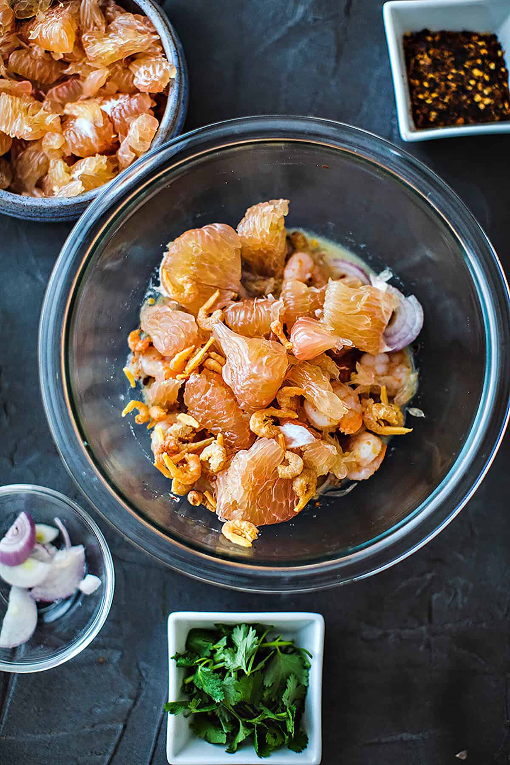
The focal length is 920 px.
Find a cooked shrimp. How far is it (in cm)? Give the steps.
Position in the image: (387, 375)
Opposite edges: (356, 366), (416, 383)
Size in pixels = √((416 − 356)² + (383 − 366)²) = 62 px
True size ≈ 3.2 cm
Distance = focal length × true size ÷ size in pixels = 920 × 3.2 ÷ 62 = 47.5 cm
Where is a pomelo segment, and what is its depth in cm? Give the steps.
Position in the image: (251, 367)
Opposite edges: (221, 324), (270, 401)
Size in pixels = √((270 − 221)² + (401 − 324)²) = 91 px
True size ≈ 4.1 cm
Distance = focal length × true size ÷ size in pixels = 920 × 4.1 ÷ 91 = 41.5 cm
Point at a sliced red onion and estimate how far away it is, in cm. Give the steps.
Position in the image: (403, 322)
Opposite edges: (396, 349), (411, 294)
Size in pixels = √((411 − 396)² + (349 − 294)²) = 57 px
True size ≈ 2.9 cm
Distance = focal length × true size ÷ size in pixels = 920 × 2.9 ÷ 57 = 46.8 cm
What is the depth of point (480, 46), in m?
0.499
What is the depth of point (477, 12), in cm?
49.1
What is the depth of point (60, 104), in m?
0.476
